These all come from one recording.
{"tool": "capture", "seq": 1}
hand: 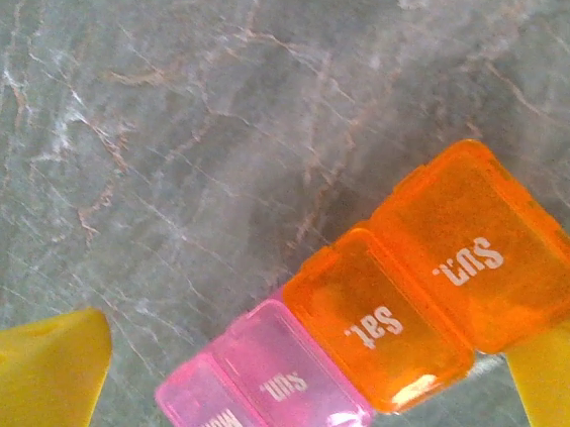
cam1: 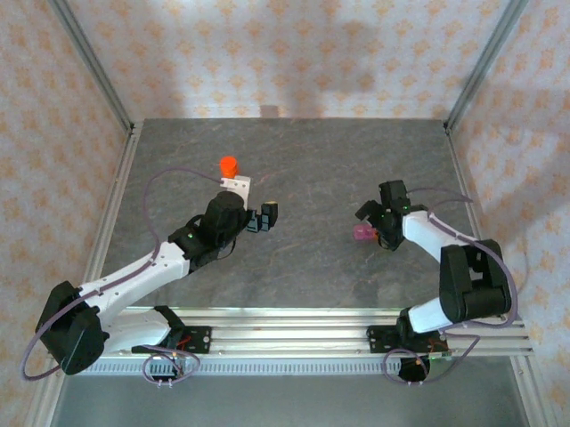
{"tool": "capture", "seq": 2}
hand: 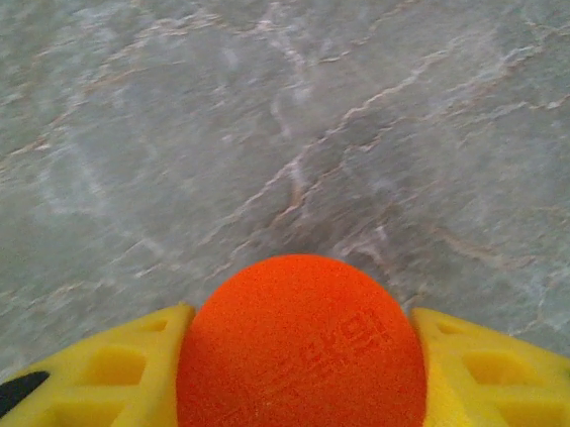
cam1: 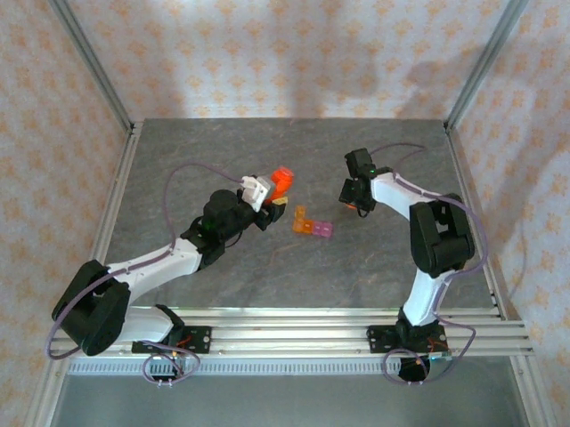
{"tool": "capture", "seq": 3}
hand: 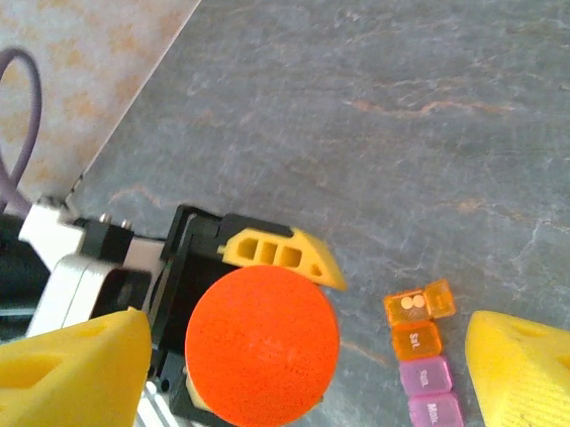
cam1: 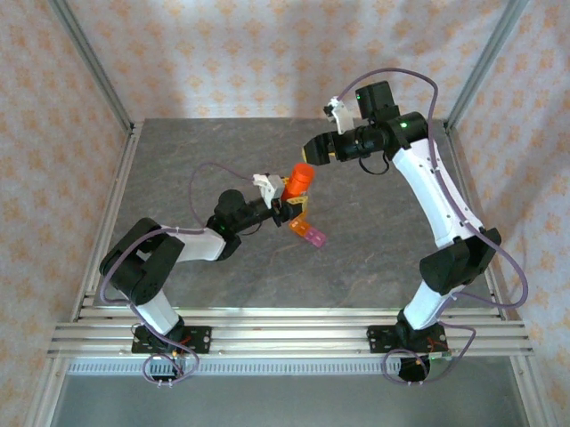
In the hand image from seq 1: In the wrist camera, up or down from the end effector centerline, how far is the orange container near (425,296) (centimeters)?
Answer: 1.3 centimetres up
